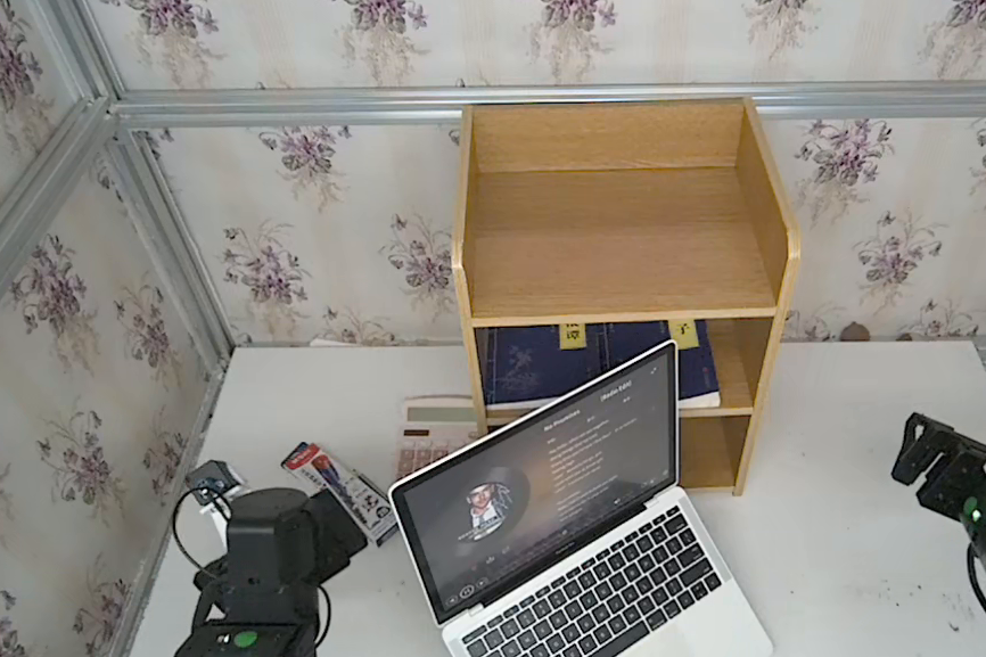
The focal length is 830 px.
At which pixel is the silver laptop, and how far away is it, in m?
(561, 556), 0.864 m
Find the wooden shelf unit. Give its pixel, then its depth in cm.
(675, 215), 91.5 cm
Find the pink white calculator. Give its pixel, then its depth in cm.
(429, 426), 109.8 cm
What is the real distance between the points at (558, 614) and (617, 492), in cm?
13.8
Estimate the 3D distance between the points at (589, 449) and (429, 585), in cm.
19.5
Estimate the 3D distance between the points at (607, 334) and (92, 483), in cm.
62.1
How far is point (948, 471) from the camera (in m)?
0.71
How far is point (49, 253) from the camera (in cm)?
89.4
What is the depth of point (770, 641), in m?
0.92
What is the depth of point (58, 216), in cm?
84.3
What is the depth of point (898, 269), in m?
1.20
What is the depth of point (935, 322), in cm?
126.6
